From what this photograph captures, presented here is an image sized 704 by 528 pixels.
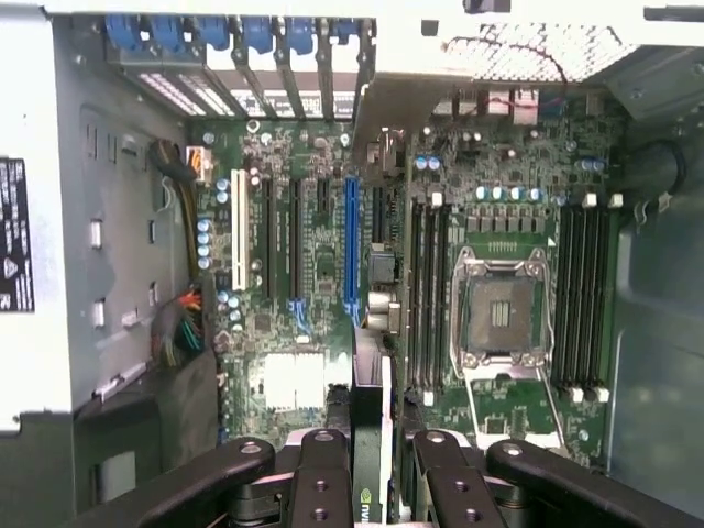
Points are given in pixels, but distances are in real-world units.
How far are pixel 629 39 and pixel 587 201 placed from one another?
14.3 cm

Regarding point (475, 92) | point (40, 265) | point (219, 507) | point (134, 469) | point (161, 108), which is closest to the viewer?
point (219, 507)

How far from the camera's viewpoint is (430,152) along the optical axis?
12.64 inches

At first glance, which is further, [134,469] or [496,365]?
[496,365]

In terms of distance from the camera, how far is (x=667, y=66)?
22.6 centimetres

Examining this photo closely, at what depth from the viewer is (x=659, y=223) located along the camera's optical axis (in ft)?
0.96

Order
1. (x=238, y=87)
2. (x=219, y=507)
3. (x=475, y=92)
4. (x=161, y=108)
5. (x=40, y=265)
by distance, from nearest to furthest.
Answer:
(x=219, y=507), (x=40, y=265), (x=238, y=87), (x=161, y=108), (x=475, y=92)

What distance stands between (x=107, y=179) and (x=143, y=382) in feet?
0.35

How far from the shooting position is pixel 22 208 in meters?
0.18

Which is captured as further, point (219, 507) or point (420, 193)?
point (420, 193)

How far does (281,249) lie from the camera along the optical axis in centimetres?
32.5

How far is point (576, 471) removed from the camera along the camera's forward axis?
0.296 feet

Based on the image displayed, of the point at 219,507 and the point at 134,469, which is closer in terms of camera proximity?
the point at 219,507

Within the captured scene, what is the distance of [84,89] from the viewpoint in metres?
0.19

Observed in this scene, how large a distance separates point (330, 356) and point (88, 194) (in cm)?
20.0

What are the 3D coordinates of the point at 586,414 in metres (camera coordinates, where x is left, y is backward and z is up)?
(-0.189, -0.344, -0.116)

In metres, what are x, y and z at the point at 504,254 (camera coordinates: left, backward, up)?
(-0.117, -0.331, 0.011)

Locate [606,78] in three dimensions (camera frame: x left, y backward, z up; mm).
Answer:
(-161, -270, 120)

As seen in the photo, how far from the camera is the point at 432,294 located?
1.084 ft

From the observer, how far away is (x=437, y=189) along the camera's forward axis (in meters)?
0.32

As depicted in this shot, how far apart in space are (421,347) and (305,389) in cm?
9.5

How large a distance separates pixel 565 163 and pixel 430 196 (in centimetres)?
10.7

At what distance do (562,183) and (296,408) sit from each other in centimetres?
26.6
